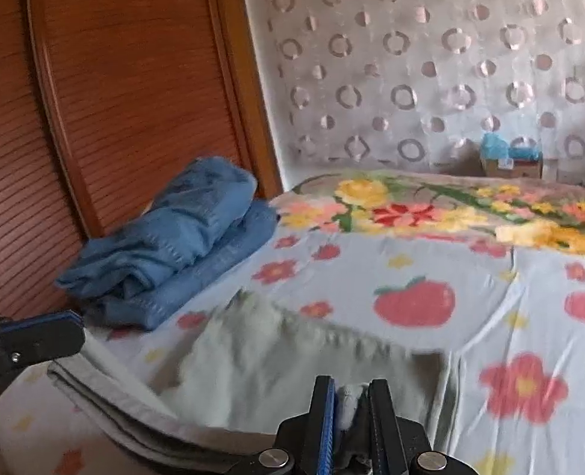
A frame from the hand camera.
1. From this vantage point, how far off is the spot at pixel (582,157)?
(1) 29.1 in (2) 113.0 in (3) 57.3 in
3
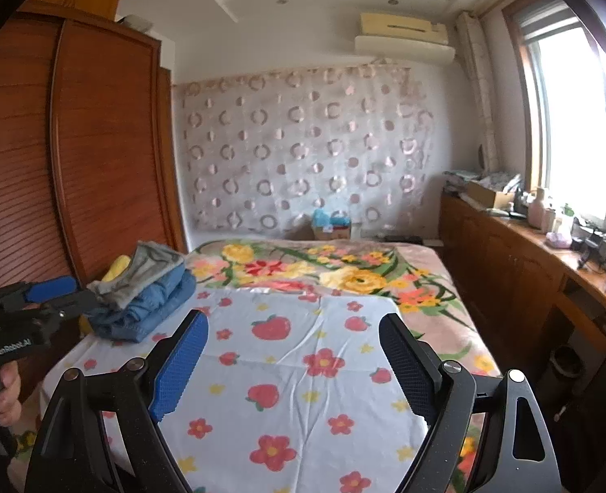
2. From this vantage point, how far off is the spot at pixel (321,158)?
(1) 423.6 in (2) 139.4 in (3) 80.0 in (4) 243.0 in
3
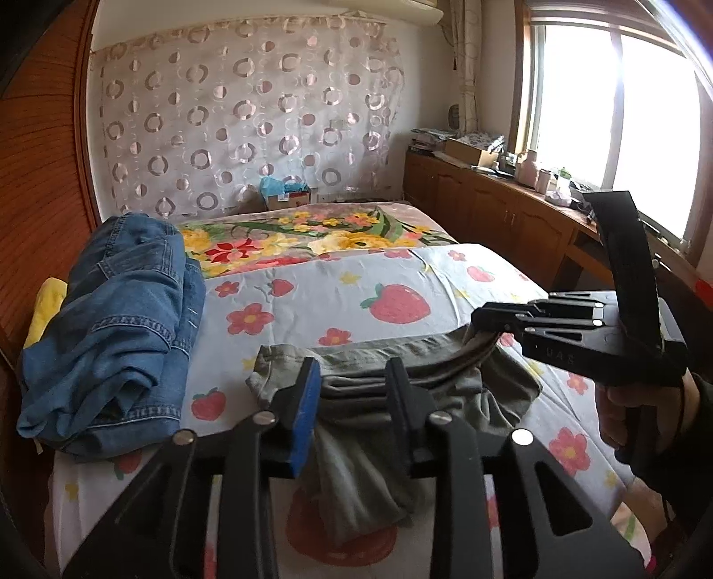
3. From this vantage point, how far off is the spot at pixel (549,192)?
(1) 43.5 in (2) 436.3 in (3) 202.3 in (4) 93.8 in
1
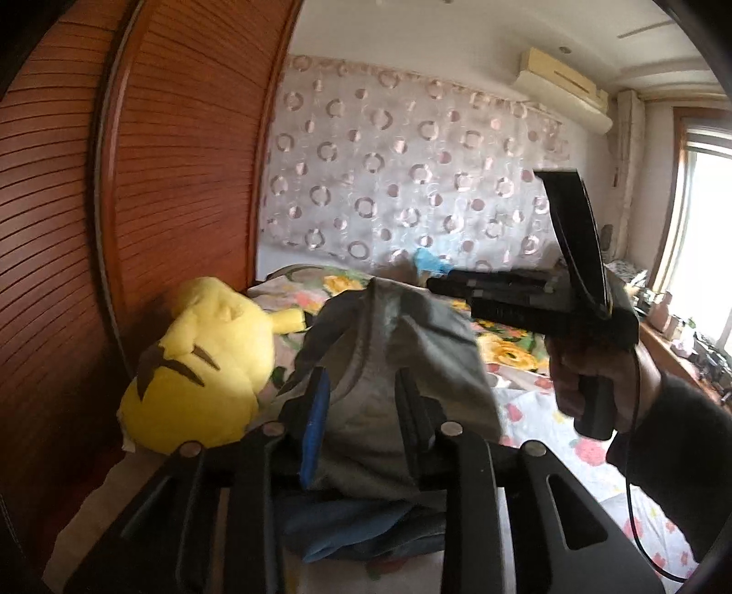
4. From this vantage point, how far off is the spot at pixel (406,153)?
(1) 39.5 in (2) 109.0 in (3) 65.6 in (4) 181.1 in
3
